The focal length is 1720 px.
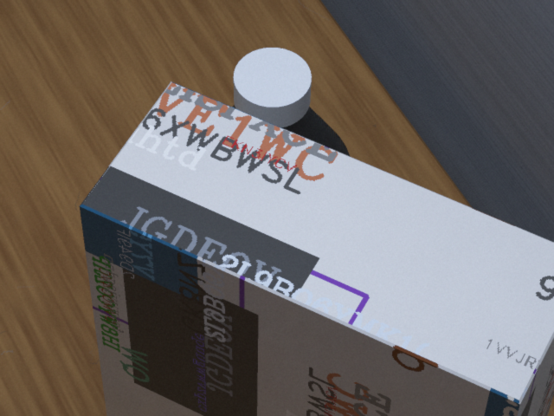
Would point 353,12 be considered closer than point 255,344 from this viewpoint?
No

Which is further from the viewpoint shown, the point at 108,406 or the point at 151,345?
the point at 108,406

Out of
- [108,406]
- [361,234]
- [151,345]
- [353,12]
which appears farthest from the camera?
[353,12]

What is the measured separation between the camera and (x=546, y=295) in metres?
0.57

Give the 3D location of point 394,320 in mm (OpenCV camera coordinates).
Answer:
(39, 37, 568)

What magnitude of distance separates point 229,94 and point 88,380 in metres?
0.18

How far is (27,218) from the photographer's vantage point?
85.7 centimetres

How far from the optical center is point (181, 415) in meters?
0.68

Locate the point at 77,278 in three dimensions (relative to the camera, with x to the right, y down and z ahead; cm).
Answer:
(-9.7, 3.4, 83.6)

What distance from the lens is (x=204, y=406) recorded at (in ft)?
2.17

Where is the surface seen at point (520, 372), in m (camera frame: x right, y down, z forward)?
(0.079, 0.053, 0.557)

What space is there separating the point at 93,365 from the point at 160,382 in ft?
0.48

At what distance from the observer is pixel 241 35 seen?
93.0 cm

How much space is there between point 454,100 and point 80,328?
0.24 metres

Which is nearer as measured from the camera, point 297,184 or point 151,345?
point 297,184

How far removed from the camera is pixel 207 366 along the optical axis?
2.088 feet

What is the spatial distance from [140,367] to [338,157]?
0.403ft

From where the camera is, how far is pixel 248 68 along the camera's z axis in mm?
664

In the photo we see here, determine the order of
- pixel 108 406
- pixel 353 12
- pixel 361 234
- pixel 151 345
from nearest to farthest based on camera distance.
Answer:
pixel 361 234 < pixel 151 345 < pixel 108 406 < pixel 353 12

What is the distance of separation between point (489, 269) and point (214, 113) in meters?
0.12

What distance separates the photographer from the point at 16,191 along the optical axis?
0.87 meters

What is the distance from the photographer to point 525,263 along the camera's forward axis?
0.58 m

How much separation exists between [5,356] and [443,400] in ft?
0.98
